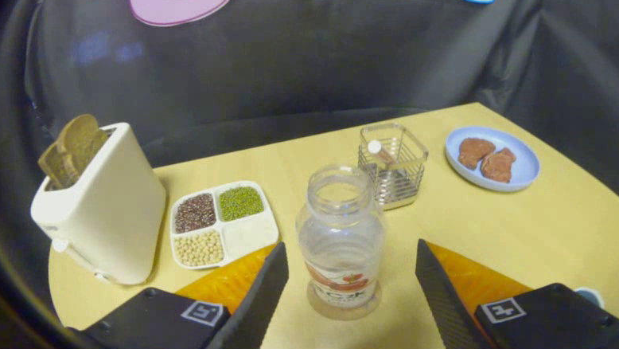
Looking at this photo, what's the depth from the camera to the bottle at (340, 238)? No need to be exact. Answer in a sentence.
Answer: Relative to the camera, the bottle at (340, 238) sits at a depth of 16 centimeters.
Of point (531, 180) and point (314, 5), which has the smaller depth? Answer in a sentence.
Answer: Comparing how far point (531, 180) and point (314, 5) are from the camera, the nearer is point (531, 180).
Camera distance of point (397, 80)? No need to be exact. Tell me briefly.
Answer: The range from the camera to point (397, 80) is 63 centimeters.
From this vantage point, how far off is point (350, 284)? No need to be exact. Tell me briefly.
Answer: The photo places point (350, 284) at a depth of 19 centimeters.
